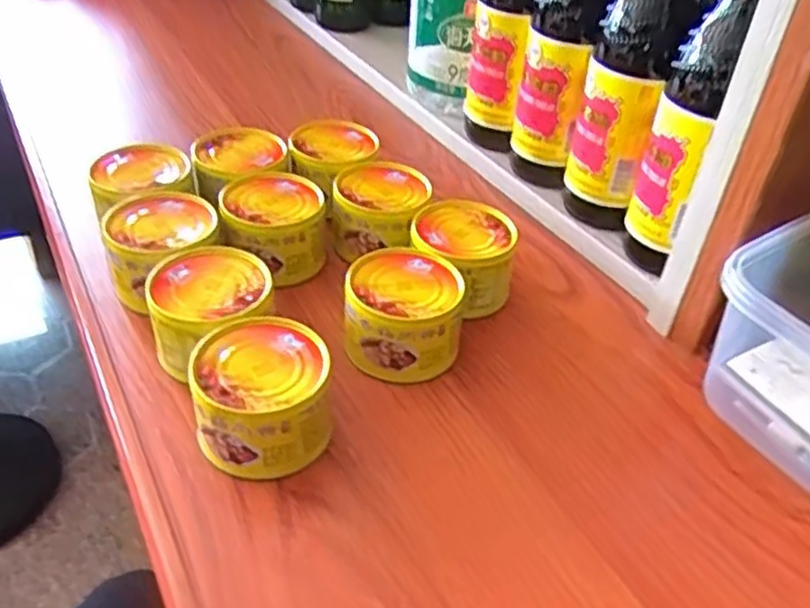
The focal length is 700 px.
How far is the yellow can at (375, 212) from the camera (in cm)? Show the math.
Endpoints: (349, 166), (349, 263)
Actual size ≈ 7.1 cm
Size in the image = 263 - 166 = 97 px
Distance from the camera = focal length · actual size / size in the image = 700 · 7.1 / 97 = 51.2 cm
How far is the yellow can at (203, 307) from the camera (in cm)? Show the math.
Endpoints: (156, 355), (266, 264)
Actual size ≈ 8.5 cm
Size in the image = √((266 - 156)² + (355 - 264)²) = 143 px
Distance from the camera = focal length · actual size / size in the image = 700 · 8.5 / 143 = 41.6 cm
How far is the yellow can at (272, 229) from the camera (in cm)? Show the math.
Endpoints: (275, 171), (276, 287)
Actual size ≈ 8.2 cm
Size in the image = √((276 - 275)² + (287 - 171)²) = 116 px
Distance from the camera = focal length · actual size / size in the image = 700 · 8.2 / 116 = 49.5 cm
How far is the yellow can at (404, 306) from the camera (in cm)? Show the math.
Endpoints: (404, 247), (404, 383)
Actual size ≈ 8.4 cm
Size in the image = 383 - 247 = 136 px
Distance from the camera = focal length · actual size / size in the image = 700 · 8.4 / 136 = 43.2 cm
